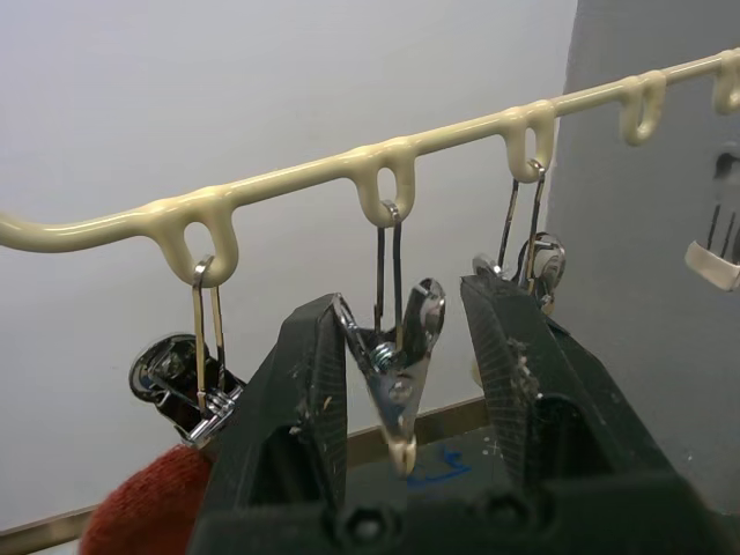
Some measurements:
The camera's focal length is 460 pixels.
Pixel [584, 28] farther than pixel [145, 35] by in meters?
approx. 0.145 m
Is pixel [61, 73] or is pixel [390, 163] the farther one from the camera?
pixel [61, 73]
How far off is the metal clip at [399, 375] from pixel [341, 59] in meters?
approx. 0.727 m
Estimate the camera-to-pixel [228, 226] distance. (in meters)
approx. 0.099 m
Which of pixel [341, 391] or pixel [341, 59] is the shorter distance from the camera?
pixel [341, 391]
